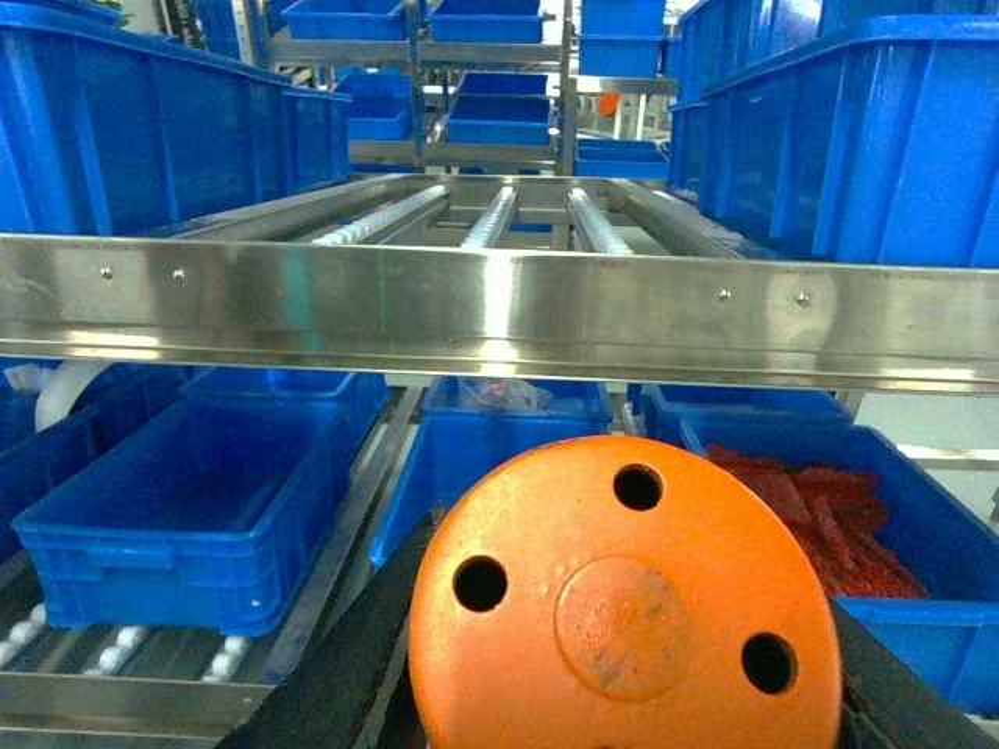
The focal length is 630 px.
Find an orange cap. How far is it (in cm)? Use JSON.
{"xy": [612, 599], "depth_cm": 6.4}
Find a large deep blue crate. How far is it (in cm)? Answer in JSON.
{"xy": [831, 164], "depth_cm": 45.4}
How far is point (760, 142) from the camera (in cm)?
61.6
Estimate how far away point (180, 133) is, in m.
0.60
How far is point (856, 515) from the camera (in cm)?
101.1
